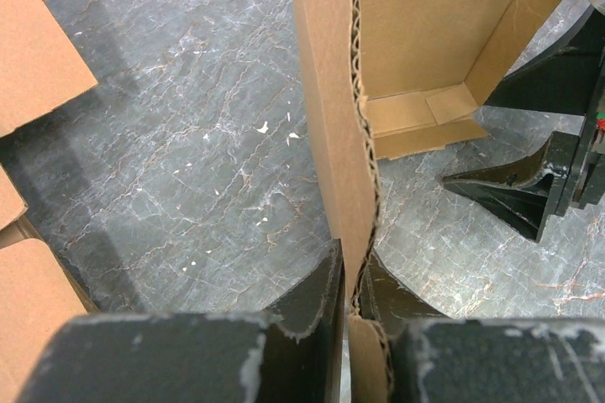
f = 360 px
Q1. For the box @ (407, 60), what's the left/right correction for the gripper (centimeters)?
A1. 4.2 cm right, roughly.

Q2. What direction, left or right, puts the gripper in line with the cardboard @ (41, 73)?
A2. From what I can see, left.

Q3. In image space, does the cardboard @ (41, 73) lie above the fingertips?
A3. Yes.

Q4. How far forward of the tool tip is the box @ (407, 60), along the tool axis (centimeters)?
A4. Close to 16.8 cm.

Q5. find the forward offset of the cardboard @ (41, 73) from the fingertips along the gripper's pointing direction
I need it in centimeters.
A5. 13.4 cm.

